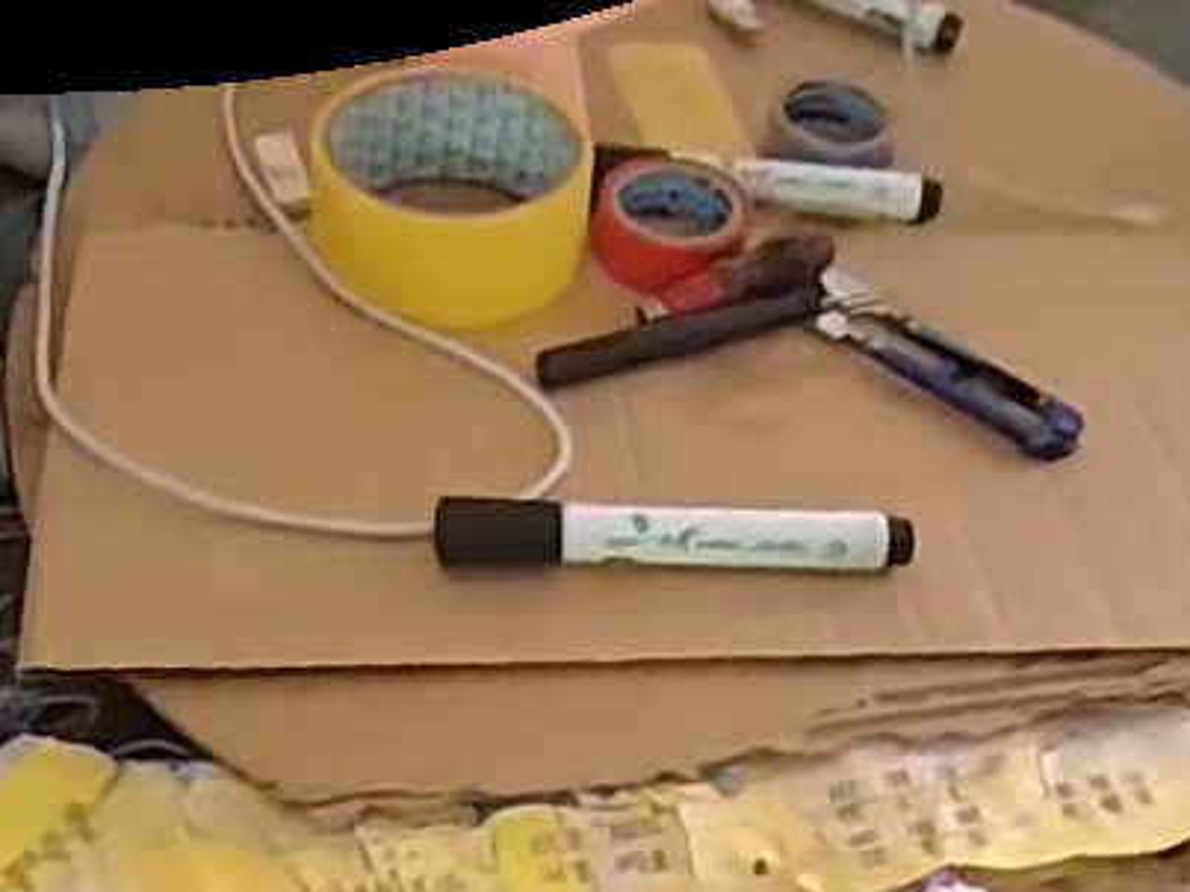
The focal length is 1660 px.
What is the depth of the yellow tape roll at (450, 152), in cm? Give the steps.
Opposite edges: (309, 199), (590, 199)
Actual size across the view ≈ 9.2 cm
Apparent size = 590 − 309 = 281 px
Depth = focal length × actual size ÷ apparent size = 1660 × 9.2 ÷ 281 = 54.3 cm
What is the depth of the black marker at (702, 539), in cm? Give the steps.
Opposite edges: (430, 533), (914, 536)
Actual size across the view ≈ 13.3 cm
Apparent size = √((914 − 430)² + (536 − 533)²) = 484 px
Depth = focal length × actual size ÷ apparent size = 1660 × 13.3 ÷ 484 = 45.6 cm
